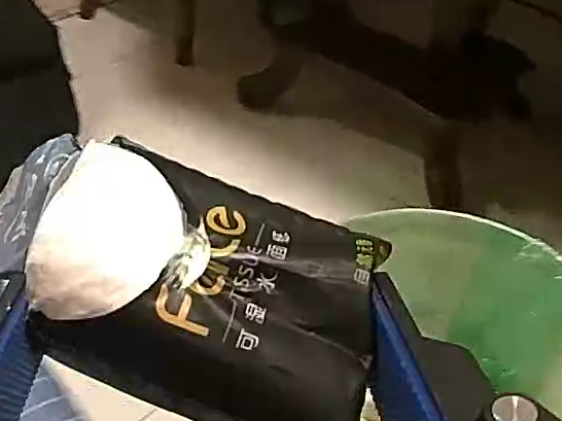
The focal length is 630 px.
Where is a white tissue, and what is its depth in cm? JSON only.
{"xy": [107, 236], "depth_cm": 11.1}
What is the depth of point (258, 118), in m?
1.441
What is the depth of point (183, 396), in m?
0.108
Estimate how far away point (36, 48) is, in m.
1.358
